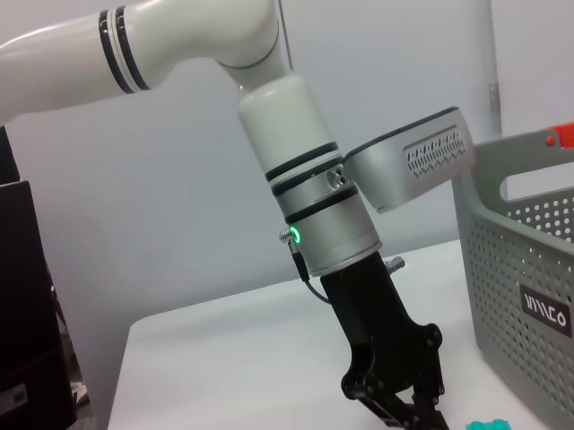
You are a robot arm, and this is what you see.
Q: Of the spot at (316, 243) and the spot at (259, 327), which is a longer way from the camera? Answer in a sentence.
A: Of the spot at (316, 243) and the spot at (259, 327), the camera is farther from the spot at (259, 327).
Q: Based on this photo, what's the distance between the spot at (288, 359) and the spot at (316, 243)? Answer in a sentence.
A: The estimated distance from the spot at (316, 243) to the spot at (288, 359) is 235 millimeters.
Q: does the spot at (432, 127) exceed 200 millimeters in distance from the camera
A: yes
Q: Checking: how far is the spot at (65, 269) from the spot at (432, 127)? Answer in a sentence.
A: The distance of the spot at (65, 269) from the spot at (432, 127) is about 600 millimeters.
